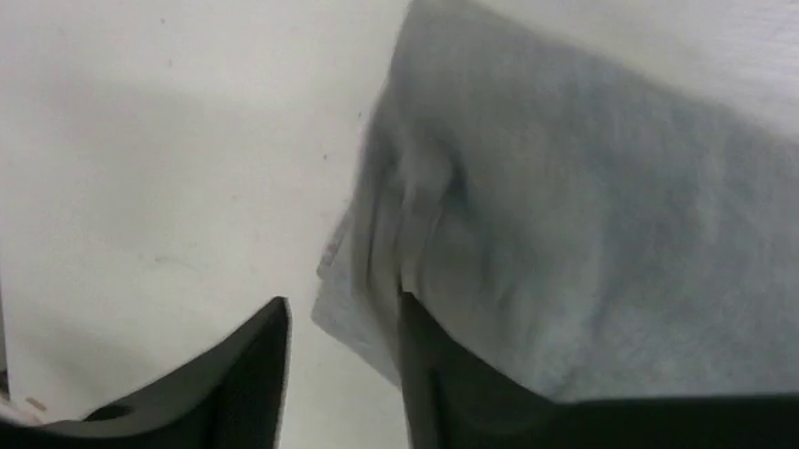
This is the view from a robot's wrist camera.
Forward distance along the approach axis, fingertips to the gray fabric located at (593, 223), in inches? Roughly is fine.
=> Close to 2in.
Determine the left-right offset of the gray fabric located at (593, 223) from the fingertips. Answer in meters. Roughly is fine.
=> About 0.10m to the right.
